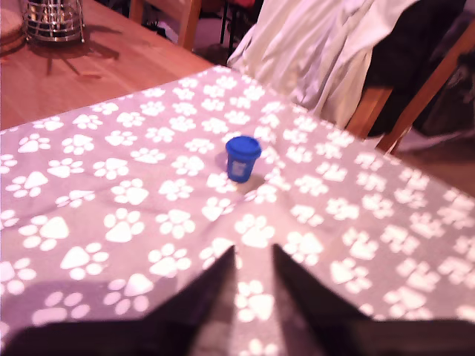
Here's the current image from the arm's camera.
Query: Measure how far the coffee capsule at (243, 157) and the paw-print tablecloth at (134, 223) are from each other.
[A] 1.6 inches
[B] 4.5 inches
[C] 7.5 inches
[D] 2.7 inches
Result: B
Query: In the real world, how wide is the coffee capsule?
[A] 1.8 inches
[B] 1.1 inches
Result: B
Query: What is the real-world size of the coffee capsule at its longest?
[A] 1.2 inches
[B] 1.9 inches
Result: B
